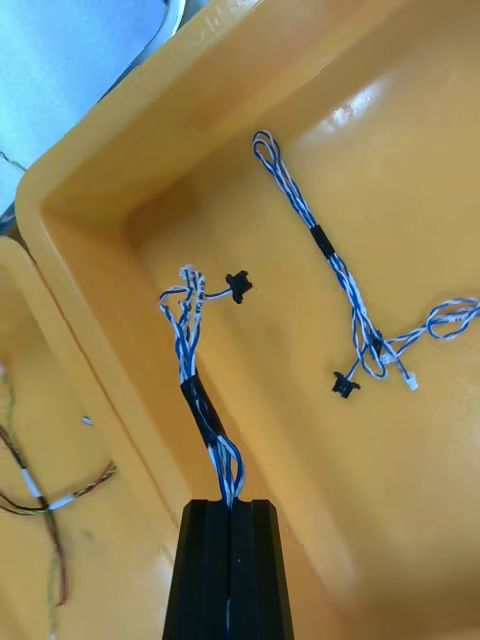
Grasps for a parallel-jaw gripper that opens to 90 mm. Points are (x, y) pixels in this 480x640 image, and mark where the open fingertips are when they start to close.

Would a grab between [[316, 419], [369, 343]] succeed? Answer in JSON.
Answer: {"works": false, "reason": "blocked"}

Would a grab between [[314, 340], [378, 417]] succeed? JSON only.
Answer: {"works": true}

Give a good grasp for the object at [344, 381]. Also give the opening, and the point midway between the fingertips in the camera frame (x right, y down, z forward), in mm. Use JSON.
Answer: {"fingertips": [[313, 353], [372, 411]], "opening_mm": 44, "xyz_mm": [60, 34, 215]}

